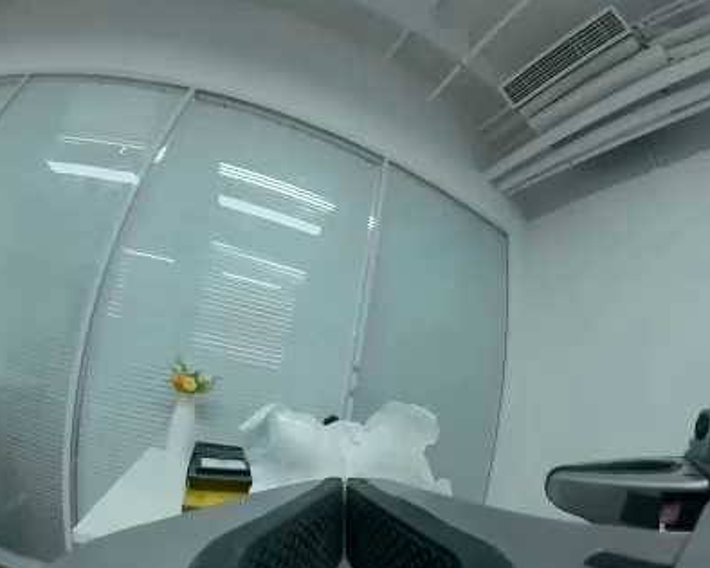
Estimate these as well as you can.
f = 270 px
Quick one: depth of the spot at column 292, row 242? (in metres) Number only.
1.20
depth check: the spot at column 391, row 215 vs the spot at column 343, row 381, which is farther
spot at column 391, row 215
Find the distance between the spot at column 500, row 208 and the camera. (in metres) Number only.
2.03
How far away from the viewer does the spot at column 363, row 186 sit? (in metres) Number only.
1.46
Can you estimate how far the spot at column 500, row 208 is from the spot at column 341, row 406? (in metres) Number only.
1.90
